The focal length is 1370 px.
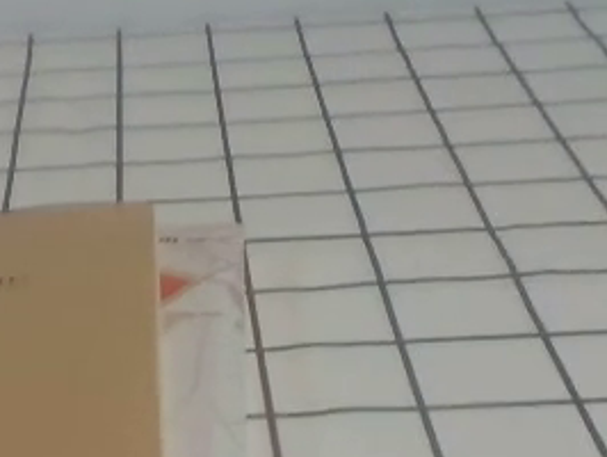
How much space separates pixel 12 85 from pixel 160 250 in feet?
0.75

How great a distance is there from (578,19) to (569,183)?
0.20m

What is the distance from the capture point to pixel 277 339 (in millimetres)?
475

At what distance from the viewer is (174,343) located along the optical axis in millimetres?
441

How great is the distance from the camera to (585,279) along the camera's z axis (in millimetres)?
511

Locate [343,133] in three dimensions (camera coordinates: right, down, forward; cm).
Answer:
(1.7, -4.2, 63.0)

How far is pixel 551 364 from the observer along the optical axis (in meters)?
0.46

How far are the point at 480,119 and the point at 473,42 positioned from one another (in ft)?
0.33

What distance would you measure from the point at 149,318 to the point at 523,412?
119mm

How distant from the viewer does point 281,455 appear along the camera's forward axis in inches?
16.36

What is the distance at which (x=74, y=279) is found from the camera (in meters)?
0.45

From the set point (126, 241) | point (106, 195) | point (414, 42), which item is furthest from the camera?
point (414, 42)

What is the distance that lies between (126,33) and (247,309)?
308 mm

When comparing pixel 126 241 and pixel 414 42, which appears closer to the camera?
pixel 126 241

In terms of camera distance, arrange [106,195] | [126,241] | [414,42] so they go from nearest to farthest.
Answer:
1. [126,241]
2. [106,195]
3. [414,42]

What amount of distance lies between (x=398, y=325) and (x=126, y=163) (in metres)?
0.18

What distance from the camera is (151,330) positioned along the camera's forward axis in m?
0.43

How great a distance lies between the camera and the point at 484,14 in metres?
0.77

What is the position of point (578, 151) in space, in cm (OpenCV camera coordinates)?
(11.5, -3.1, 61.1)

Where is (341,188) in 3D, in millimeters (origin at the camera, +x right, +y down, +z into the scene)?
(15, -16, 579)

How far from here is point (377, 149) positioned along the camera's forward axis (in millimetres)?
615
